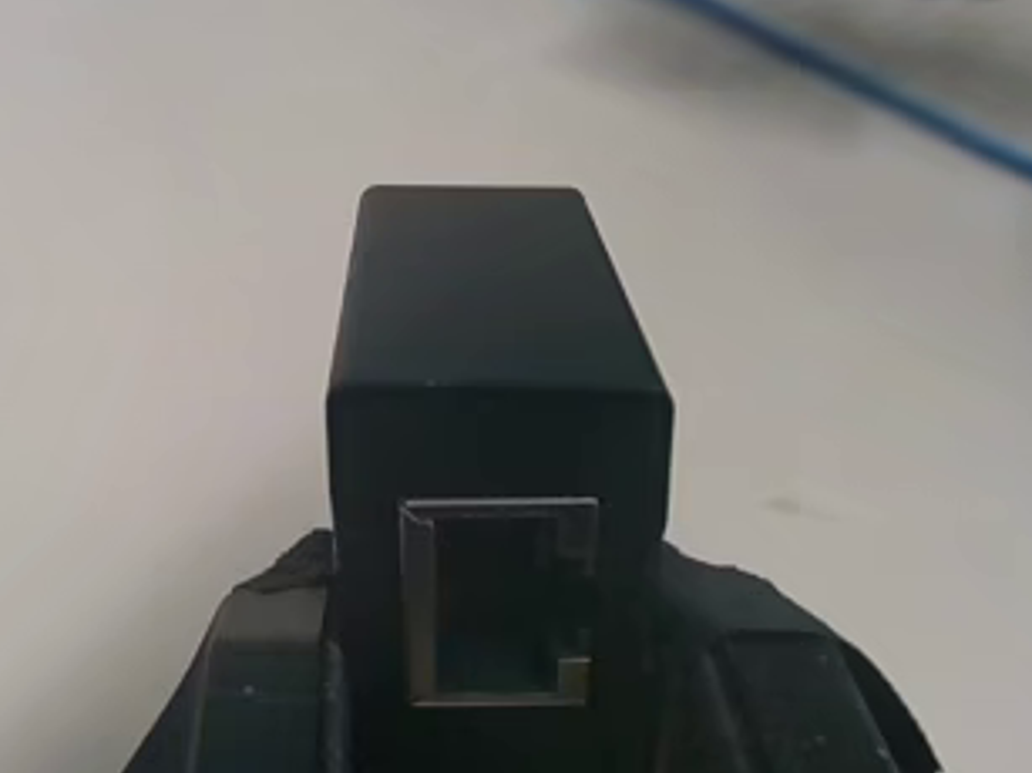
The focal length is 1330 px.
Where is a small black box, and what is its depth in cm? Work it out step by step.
Position in the image: (499, 636)
Opposite edges: (344, 646), (647, 646)
Size in the image = 647 - 344 = 303 px
Physical size ≈ 1.8 cm
Distance = focal length * physical size / size in the image = 1330 * 1.8 / 303 = 7.9 cm
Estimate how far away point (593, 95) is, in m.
0.299
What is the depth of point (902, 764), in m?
0.069
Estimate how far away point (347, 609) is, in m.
0.080
